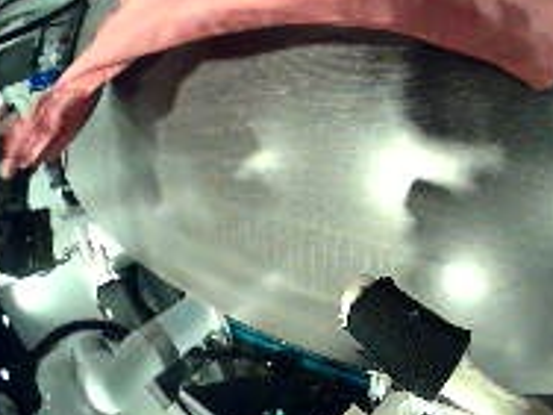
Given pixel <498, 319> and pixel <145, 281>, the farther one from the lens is pixel <145, 281>.
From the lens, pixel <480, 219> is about 9.3 cm away.
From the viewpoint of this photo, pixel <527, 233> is 7.5 cm away.
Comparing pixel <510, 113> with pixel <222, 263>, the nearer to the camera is pixel <510, 113>.
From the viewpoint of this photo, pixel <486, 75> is 7.6 cm away.
